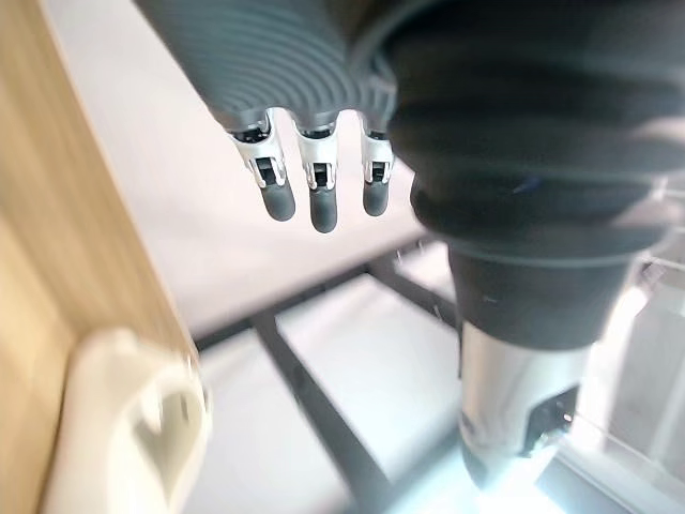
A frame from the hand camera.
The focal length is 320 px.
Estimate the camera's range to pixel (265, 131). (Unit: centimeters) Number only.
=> 11.5
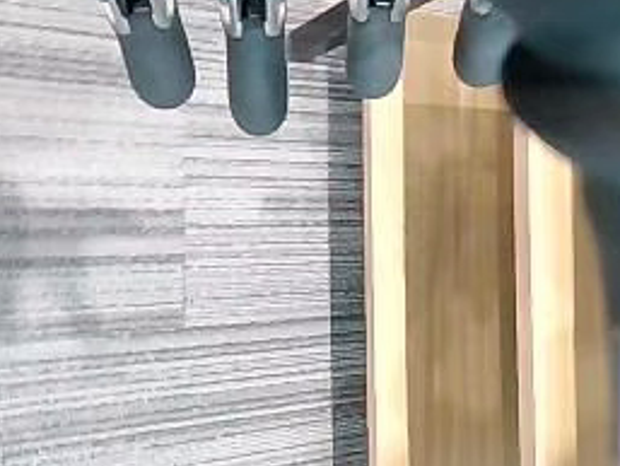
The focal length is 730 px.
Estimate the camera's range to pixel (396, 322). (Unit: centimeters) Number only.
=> 58.1
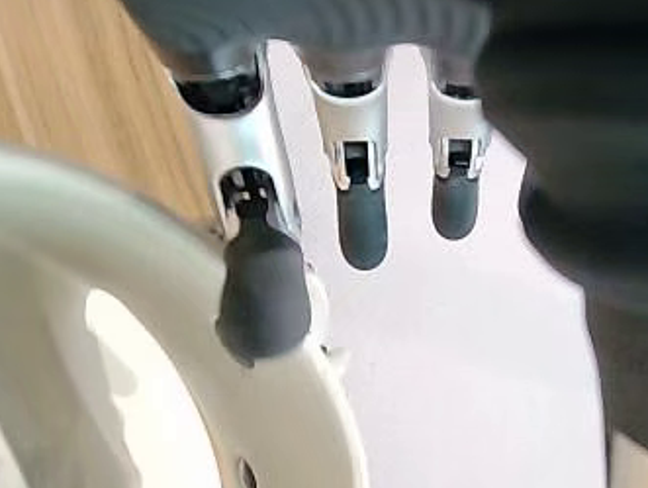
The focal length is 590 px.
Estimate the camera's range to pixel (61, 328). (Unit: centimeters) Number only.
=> 13.9
